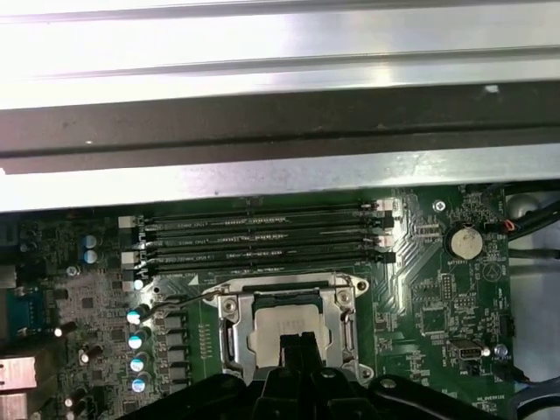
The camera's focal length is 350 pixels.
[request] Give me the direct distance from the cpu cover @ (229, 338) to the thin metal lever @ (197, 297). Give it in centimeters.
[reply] My estimate is 3.1 centimeters.
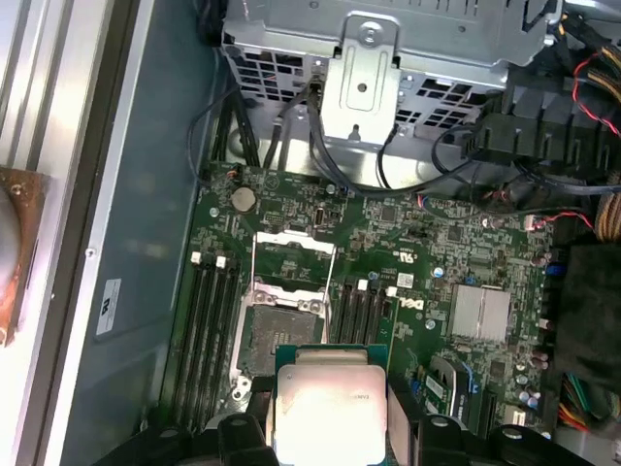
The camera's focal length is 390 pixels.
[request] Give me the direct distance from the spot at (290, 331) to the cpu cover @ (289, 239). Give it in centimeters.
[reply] My estimate is 8.5 centimeters.
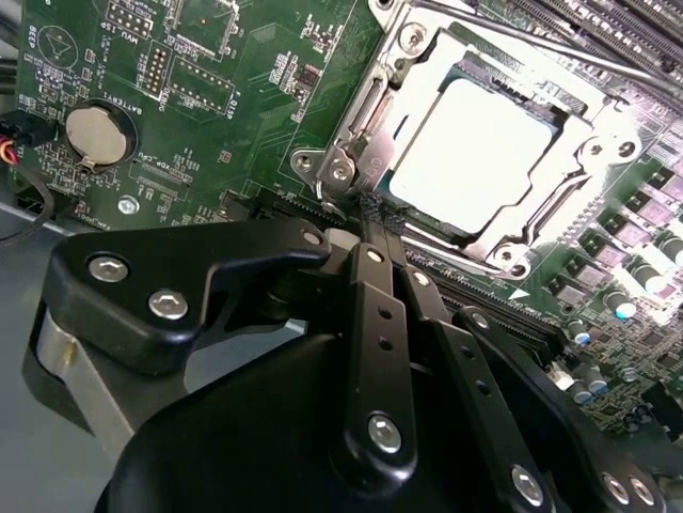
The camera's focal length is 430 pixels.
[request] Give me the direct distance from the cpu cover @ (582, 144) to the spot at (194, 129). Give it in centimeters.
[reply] My estimate is 12.8 centimeters.
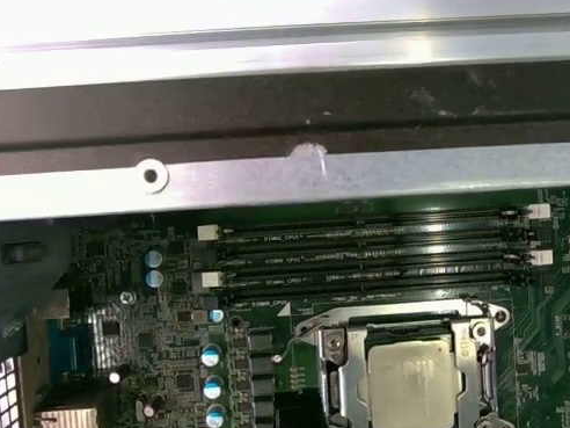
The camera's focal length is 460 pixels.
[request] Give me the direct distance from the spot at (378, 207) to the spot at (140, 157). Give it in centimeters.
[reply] My estimate is 16.5 centimeters.
